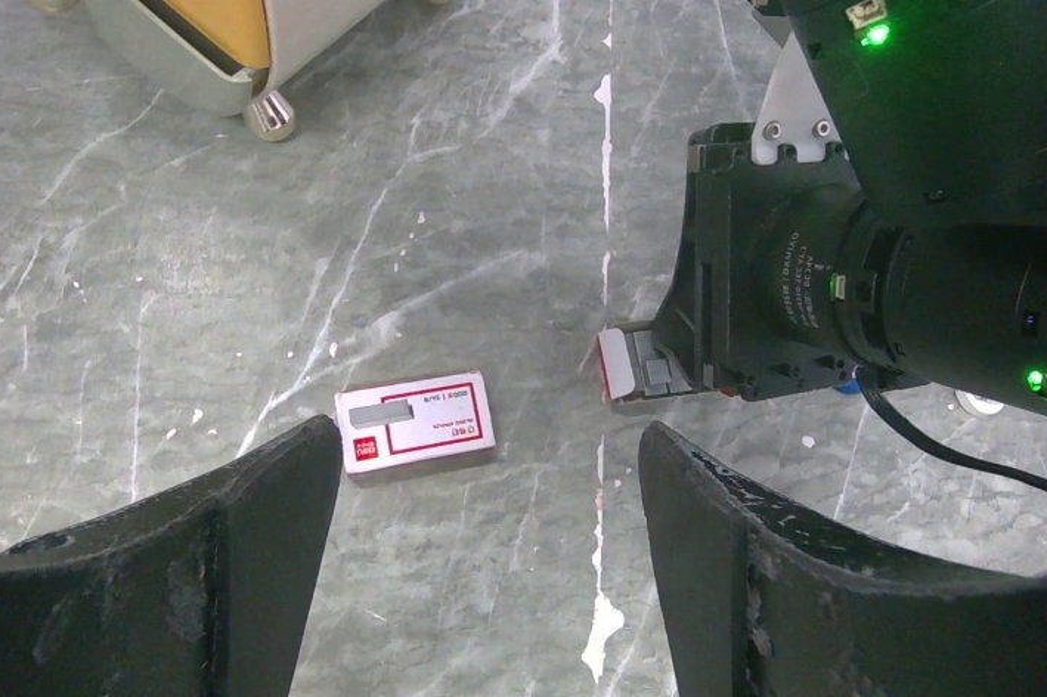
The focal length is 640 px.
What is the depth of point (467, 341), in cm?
32.2
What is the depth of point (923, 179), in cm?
13.1
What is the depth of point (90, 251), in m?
0.297
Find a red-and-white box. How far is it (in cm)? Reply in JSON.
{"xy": [418, 426], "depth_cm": 29.2}
